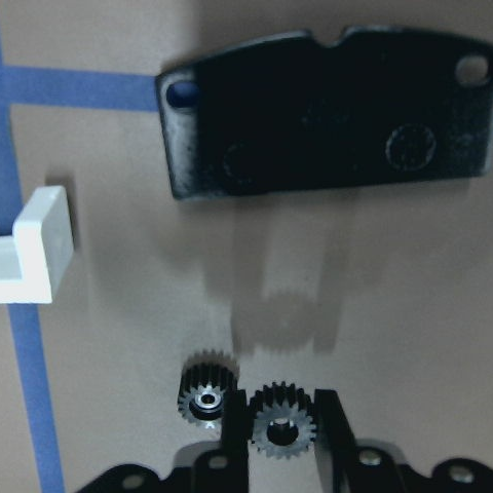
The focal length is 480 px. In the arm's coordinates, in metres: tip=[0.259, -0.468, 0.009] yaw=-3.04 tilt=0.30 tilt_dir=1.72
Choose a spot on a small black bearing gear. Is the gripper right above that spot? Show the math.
Small black bearing gear: pixel (279, 428)
Going straight down, the gripper lands at: (280, 419)
Error right in the image ≈ -0.001 m
Error up in the image ≈ 0.008 m
Image right, in the arm's axes = (cos(yaw), sin(yaw)) = (cos(-3.04), sin(-3.04)) = (-0.995, -0.101)
Image up, in the arm's axes = (-sin(yaw), cos(yaw)) = (0.101, -0.995)
Move = error right · image right + error up · image up = -0.001 · (-0.995, -0.101) + 0.008 · (0.101, -0.995) = (0.002, -0.008) m
New position = tip + move = (0.259, -0.468) + (0.002, -0.008) = (0.261, -0.476) m
Distance to move = √(0.002² + (-0.008)²) = 0.008 m
Lined up (within 0.02 m)? 0.008 < 0.02, so yes
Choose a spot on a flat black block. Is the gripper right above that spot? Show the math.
Flat black block: pixel (328, 108)
Going straight down, the gripper lands at: (280, 419)
Error right in the image ≈ 0.012 m
Error up in the image ≈ 0.100 m
Image right, in the arm's axes = (cos(yaw), sin(yaw)) = (cos(-3.04), sin(-3.04)) = (-0.995, -0.101)
Image up, in the arm's axes = (-sin(yaw), cos(yaw)) = (0.101, -0.995)
Move = error right · image right + error up · image up = 0.012 · (-0.995, -0.101) + 0.100 · (0.101, -0.995) = (-0.002, -0.101) m
New position = tip + move = (0.259, -0.468) + (-0.002, -0.101) = (0.257, -0.569) m
Distance to move = √((-0.002)² + (-0.101)²) = 0.101 m
Lined up (within 0.02 m)? 0.101 ≥ 0.02, so no
